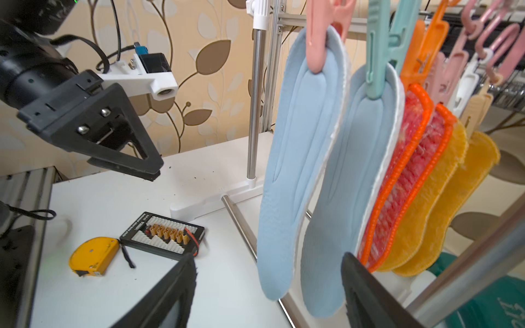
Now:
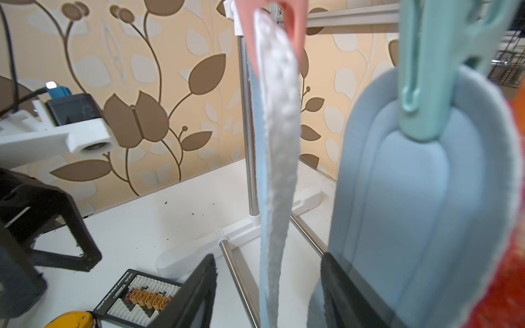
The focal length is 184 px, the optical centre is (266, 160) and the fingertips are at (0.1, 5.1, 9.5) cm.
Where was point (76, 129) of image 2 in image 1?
[158, 77]
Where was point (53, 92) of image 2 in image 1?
[139, 49]
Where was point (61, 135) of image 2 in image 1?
[150, 80]
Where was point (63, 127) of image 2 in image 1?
[151, 74]
